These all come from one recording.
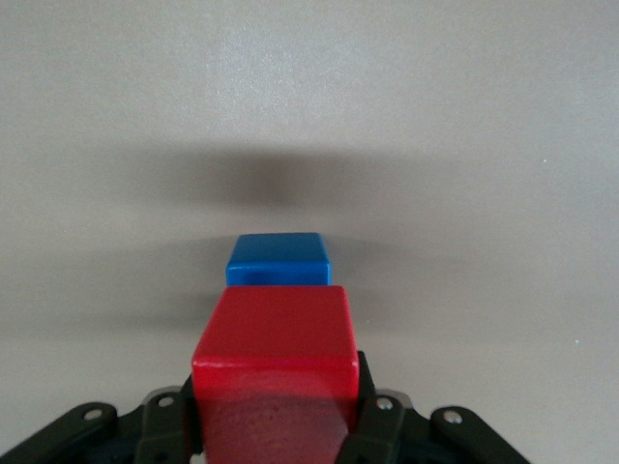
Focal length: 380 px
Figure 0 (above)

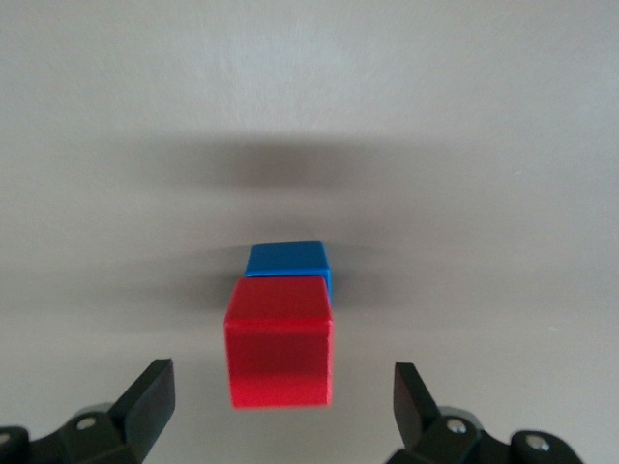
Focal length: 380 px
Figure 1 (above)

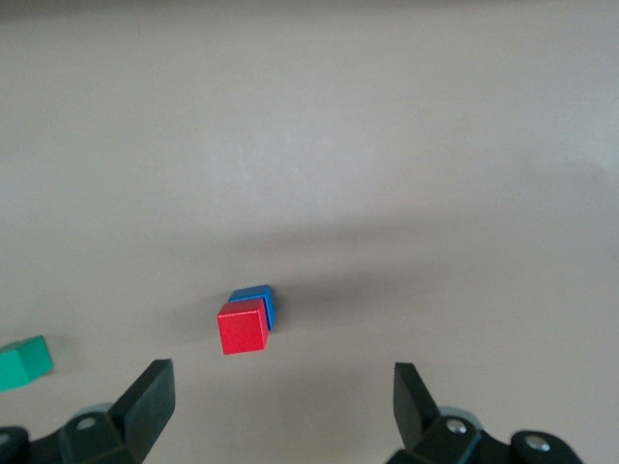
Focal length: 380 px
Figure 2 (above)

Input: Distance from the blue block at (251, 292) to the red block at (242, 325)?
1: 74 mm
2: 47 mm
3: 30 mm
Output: 1
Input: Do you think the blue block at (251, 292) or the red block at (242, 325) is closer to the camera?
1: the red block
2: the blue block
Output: 1
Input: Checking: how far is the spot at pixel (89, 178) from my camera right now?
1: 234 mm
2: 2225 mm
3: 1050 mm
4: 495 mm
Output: 4
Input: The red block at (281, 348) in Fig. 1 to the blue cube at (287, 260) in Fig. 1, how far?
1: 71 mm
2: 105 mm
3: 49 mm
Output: 1
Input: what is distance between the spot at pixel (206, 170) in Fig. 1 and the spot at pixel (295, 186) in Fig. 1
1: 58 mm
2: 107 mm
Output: 1
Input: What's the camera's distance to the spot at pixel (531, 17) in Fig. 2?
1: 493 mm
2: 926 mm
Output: 1
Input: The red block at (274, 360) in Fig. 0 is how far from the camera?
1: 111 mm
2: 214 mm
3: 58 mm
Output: 1
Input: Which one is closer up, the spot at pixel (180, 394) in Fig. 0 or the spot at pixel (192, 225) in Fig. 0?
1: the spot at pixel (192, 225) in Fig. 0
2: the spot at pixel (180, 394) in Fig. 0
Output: 2
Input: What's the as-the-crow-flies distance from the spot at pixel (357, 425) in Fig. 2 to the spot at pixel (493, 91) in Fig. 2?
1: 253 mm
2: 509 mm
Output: 2
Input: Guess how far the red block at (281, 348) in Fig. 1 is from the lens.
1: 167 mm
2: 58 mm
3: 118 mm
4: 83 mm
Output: 1
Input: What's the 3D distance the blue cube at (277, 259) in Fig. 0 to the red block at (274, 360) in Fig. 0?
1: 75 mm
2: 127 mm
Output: 1
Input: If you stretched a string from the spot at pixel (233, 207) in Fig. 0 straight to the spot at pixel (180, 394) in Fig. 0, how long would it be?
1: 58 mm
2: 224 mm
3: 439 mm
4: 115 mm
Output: 4
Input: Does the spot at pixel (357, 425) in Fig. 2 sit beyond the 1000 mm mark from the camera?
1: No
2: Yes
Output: 1
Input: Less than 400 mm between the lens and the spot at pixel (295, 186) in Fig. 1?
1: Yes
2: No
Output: 1
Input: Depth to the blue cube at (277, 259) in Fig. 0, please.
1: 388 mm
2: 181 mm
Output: 2
